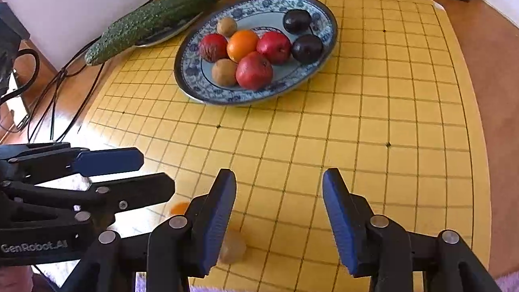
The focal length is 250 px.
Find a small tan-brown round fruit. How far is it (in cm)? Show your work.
Position in the image: (223, 72)
Edge pixels: (223, 86), (225, 58)
Size in pixels = sqrt((225 - 223)^2 + (86 - 58)^2) = 28 px
True size ≈ 2.5 cm
Depth = focal length * true size / size in pixels = 250 * 2.5 / 28 = 22.3 cm
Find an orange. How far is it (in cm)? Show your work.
Position in the image: (243, 41)
Edge pixels: (227, 53), (255, 34)
Size in pixels = sqrt((255 - 227)^2 + (53 - 34)^2) = 34 px
True size ≈ 3.3 cm
Depth = focal length * true size / size in pixels = 250 * 3.3 / 34 = 24.3 cm
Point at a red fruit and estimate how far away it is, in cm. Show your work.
Position in the image: (254, 72)
Edge pixels: (238, 83), (268, 61)
Size in pixels = sqrt((268 - 238)^2 + (83 - 61)^2) = 37 px
True size ≈ 3.2 cm
Depth = focal length * true size / size in pixels = 250 * 3.2 / 37 = 21.6 cm
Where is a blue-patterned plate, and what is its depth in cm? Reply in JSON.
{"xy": [260, 13], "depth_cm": 29.0}
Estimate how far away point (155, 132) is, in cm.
22.4
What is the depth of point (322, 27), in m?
0.243
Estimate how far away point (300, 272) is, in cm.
13.3
